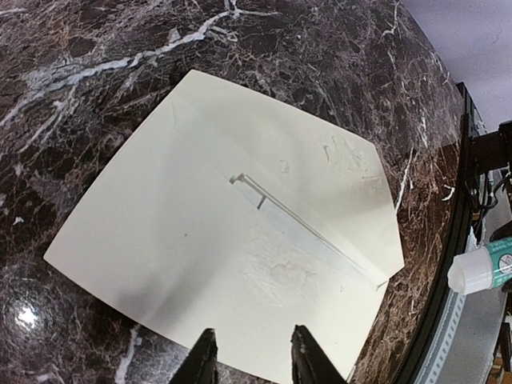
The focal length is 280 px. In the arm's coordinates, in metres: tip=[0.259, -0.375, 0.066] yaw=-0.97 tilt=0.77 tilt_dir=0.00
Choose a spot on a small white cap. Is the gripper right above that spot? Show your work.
Small white cap: at (470, 274)
Going straight down, the gripper lands at: (209, 310)
Offset right in the picture ≈ 0.087 m
Offset up in the picture ≈ 0.016 m
Picture right, in the arm's axes = (cos(yaw), sin(yaw)) = (cos(-0.97), sin(-0.97)) = (0.565, -0.825)
Picture up, in the arm's axes = (-sin(yaw), cos(yaw)) = (0.825, 0.565)
Move = offset right × picture right + offset up × picture up = 0.087 × (0.565, -0.825) + 0.016 × (0.825, 0.565) = (0.062, -0.063) m
Target = tip + move = (0.259, -0.375) + (0.062, -0.063) = (0.321, -0.438) m
Length of the move = √(0.062² + (-0.063)²) = 0.088 m
Lined up (within 0.02 m)? 0.088 ≥ 0.02, so no
